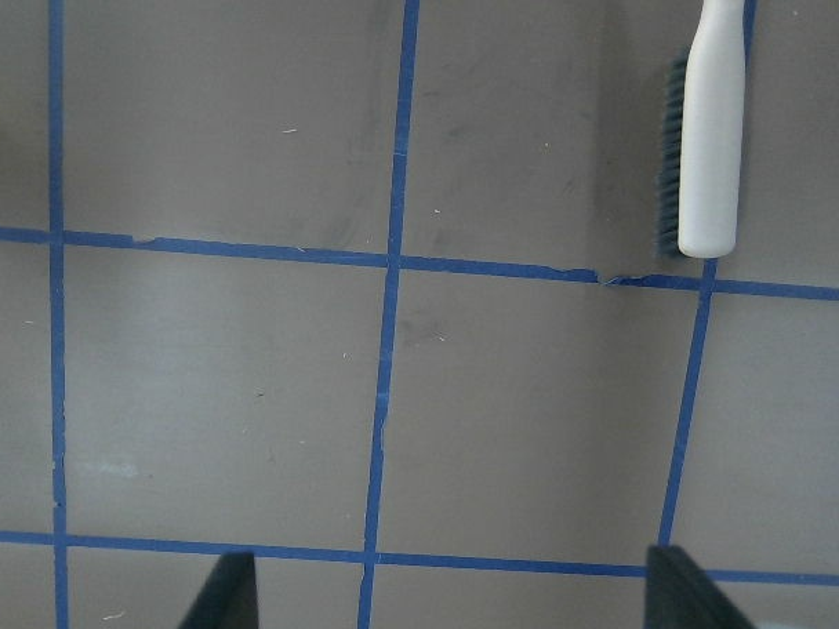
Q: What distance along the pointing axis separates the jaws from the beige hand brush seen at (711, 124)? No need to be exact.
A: 11 inches forward.
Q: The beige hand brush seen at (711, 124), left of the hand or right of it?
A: Right, no doubt.
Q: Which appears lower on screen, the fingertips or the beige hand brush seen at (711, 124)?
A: The fingertips are lower in the image.
